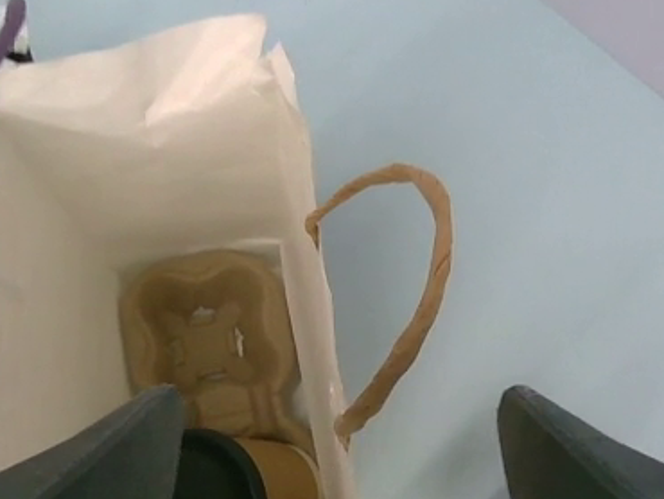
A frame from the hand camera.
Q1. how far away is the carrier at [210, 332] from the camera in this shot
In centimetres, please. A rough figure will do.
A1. 47 cm

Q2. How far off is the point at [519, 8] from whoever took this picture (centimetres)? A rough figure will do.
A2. 60 cm

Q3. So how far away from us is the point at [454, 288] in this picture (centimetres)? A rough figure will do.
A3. 52 cm

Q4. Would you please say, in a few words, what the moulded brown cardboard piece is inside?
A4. Inside the white paper bag.

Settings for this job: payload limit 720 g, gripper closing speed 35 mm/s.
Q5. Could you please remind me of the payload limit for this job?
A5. The payload limit for this job is 720 g.

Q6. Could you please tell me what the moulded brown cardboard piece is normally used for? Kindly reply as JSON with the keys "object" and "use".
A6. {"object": "moulded cardboard drink carrier", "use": "holding cups upright while they are carried"}

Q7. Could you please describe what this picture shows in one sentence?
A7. An open white paper bag with a brown twisted handle stands on a pale blue surface, holding a moulded cardboard drink carrier and a black-lidded item, with dark gripper fingers at the lower edges.

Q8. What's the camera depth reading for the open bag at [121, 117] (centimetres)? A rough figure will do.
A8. 28 cm

